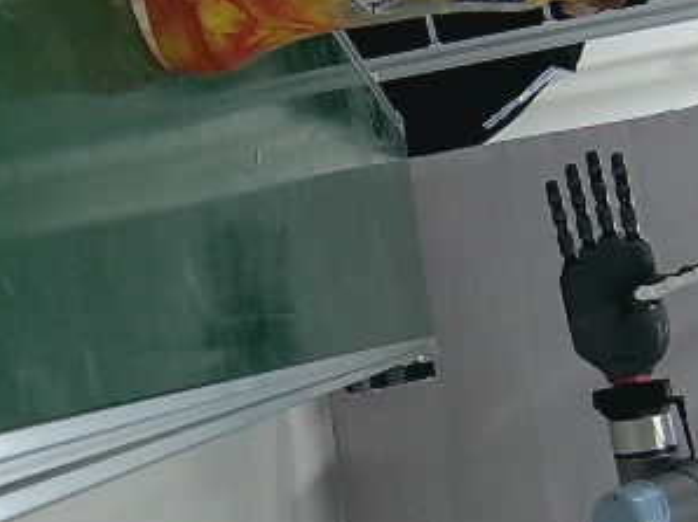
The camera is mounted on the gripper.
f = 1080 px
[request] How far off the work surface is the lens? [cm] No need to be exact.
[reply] approximately 11cm
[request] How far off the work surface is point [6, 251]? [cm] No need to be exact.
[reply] approximately 0cm
